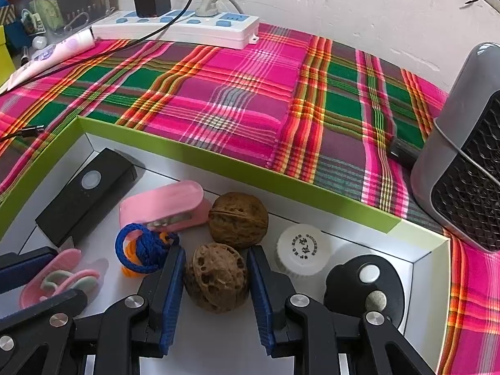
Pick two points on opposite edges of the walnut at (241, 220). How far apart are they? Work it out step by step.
True size: about 2.8 cm
Edges: (208, 218), (267, 222)
Apparent size = sqrt((267 - 208)^2 + (222 - 218)^2) = 59 px
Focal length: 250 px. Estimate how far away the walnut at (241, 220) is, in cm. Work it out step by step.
Distance = focal length * true size / apparent size = 250 * 2.8 / 59 = 11.9 cm
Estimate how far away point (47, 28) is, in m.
0.327
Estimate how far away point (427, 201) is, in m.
0.123
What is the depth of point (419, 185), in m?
0.128
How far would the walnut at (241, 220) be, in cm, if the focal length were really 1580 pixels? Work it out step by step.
Distance = focal length * true size / apparent size = 1580 * 2.8 / 59 = 75.0 cm
